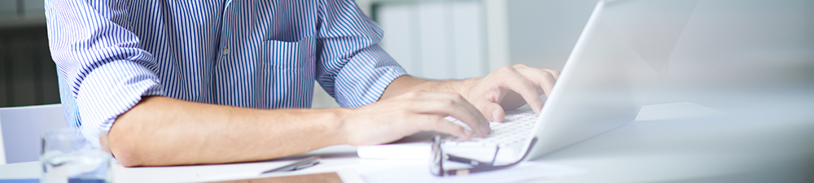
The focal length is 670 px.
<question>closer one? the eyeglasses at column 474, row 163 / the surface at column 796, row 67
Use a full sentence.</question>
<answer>In the comparison between the eyeglasses at column 474, row 163 and the surface at column 796, row 67, the closer to the camera is the eyeglasses at column 474, row 163.</answer>
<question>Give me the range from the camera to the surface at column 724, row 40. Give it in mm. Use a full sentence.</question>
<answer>Measured from the camera, the surface at column 724, row 40 is 1330 millimeters away.</answer>
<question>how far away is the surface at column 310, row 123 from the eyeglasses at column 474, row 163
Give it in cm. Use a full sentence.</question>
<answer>The straight-line distance between the eyeglasses at column 474, row 163 and the surface at column 310, row 123 is 29.2 centimeters.</answer>
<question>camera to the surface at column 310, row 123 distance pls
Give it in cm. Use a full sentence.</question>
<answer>The surface at column 310, row 123 appears at a camera distance of 105.2 centimeters.</answer>
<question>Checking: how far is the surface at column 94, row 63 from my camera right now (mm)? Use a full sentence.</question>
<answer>The depth of the surface at column 94, row 63 is 1127 millimeters.</answer>
